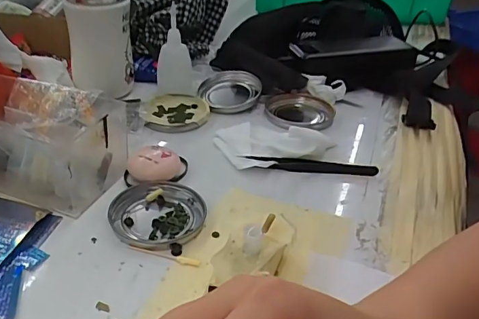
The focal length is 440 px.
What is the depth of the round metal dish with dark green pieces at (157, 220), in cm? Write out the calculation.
Opposite edges: (107, 214), (207, 214)
Actual size across the view: about 8.3 cm
Apparent size = 207 - 107 = 100 px
Depth = focal length * actual size / apparent size = 440 * 8.3 / 100 = 36.5 cm
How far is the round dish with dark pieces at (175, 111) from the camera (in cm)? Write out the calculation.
Opposite edges: (140, 112), (210, 112)
Actual size across the view: about 8.2 cm
Apparent size = 210 - 140 = 70 px
Depth = focal length * actual size / apparent size = 440 * 8.2 / 70 = 51.5 cm
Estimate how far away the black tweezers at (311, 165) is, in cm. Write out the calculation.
Opposite edges: (246, 158), (379, 169)
Actual size across the view: about 12.7 cm
Apparent size = sqrt((379 - 246)^2 + (169 - 158)^2) = 133 px
Depth = focal length * actual size / apparent size = 440 * 12.7 / 133 = 42.0 cm
